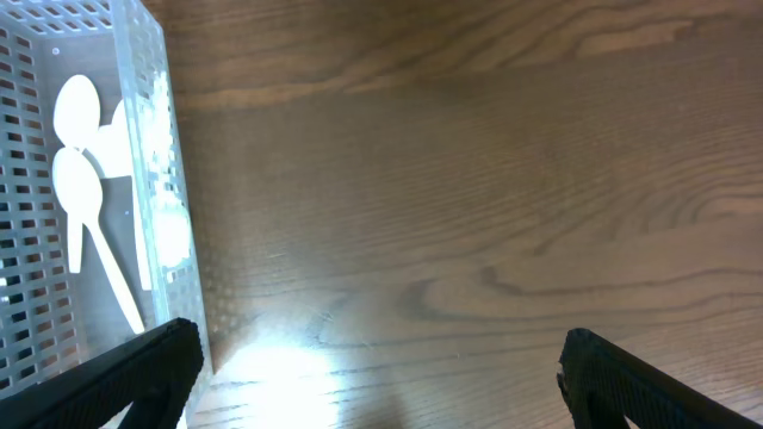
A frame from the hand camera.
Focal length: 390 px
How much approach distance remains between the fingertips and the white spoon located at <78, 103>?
10.3 in more.

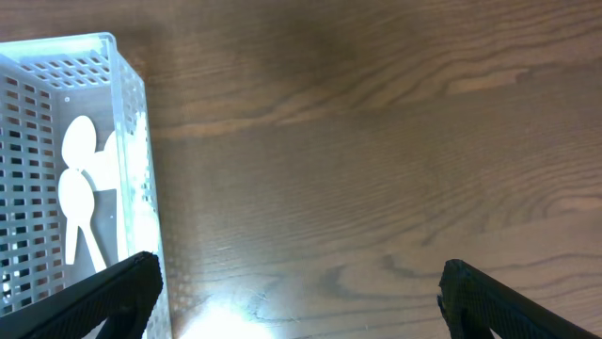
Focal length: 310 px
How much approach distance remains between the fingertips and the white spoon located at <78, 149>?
10.0 in more.

